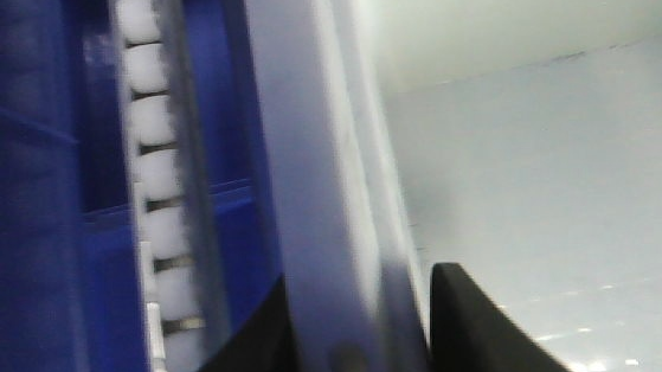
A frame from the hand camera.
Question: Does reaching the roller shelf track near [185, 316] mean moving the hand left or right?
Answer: left

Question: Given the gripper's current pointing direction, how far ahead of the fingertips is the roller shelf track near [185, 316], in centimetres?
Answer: approximately 16.8 centimetres

